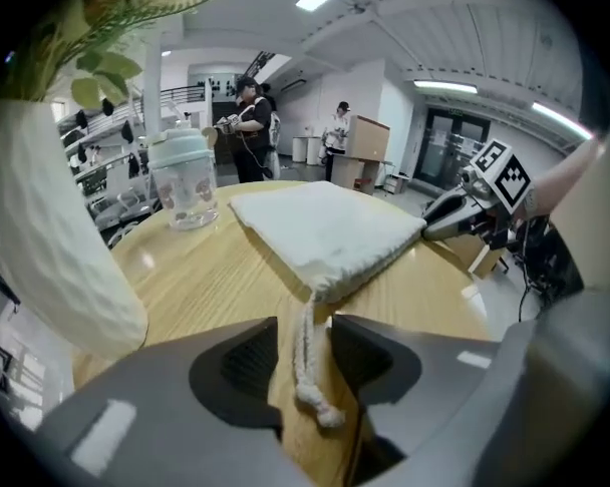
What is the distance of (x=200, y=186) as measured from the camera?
200mm

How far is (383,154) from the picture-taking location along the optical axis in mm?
2338

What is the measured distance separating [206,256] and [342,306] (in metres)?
0.159

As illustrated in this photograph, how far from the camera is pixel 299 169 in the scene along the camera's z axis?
3426 mm

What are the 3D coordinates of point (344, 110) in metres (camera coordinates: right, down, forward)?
(0.690, -2.313, 2.083)

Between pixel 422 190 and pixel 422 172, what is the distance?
0.755 metres

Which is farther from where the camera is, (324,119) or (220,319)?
(324,119)

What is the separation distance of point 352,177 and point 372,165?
2.517ft

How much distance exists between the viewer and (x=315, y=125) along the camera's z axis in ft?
11.740

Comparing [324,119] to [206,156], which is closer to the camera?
[206,156]

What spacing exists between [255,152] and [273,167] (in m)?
0.327

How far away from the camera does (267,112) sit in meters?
1.097

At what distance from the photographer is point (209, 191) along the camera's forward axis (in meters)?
0.219

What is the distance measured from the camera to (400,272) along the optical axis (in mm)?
156

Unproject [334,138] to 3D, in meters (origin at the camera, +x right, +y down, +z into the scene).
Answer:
(0.533, -1.887, 2.375)

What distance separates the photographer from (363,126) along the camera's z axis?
1816 mm

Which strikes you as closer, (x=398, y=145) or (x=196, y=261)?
(x=196, y=261)

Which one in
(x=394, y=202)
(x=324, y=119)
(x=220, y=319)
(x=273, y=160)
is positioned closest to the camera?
(x=220, y=319)

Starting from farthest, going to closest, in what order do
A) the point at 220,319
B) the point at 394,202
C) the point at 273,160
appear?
1. the point at 394,202
2. the point at 273,160
3. the point at 220,319

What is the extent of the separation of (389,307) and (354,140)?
7.986 feet

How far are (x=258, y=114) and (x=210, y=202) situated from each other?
55.49 inches

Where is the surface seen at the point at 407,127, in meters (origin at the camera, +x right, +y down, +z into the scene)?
(2.635, -2.973, 2.867)

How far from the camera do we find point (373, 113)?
7.634ft
